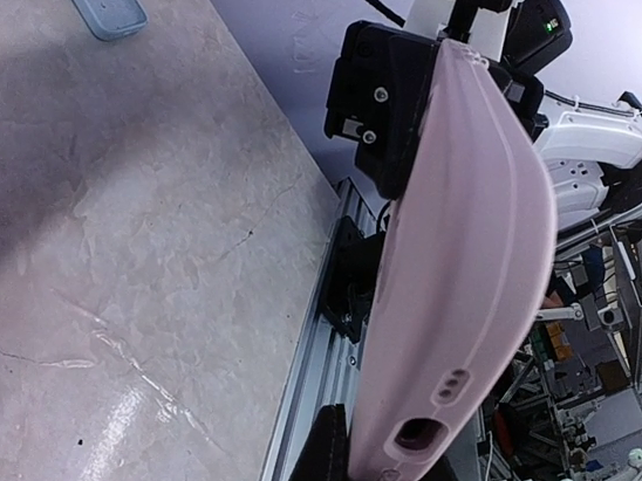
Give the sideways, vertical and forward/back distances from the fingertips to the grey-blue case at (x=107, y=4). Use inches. left by 8.9 inches, up by 5.2 inches, forward by 10.8 inches
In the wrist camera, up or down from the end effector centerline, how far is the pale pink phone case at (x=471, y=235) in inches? up by 2.5 inches
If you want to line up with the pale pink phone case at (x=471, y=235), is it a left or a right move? right
